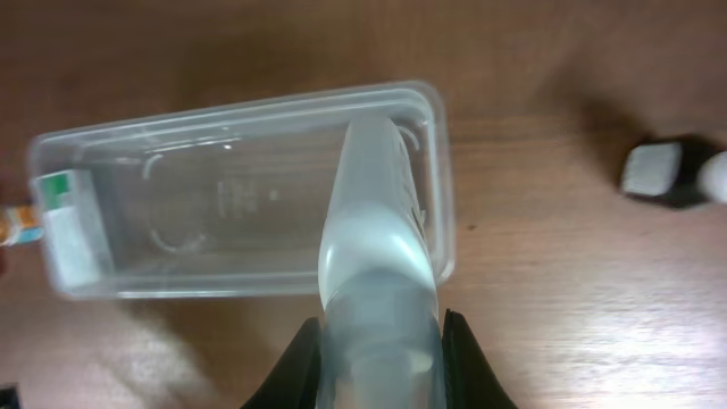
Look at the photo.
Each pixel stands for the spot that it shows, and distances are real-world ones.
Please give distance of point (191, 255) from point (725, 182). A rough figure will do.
Straight line: 17 in.
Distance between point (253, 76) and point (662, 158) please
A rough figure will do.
The distance is about 13 in.
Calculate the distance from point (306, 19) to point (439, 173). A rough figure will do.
That's roughly 7 in.
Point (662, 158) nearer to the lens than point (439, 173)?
yes
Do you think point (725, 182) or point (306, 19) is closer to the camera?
Point (725, 182) is closest.
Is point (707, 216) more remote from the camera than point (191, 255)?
no
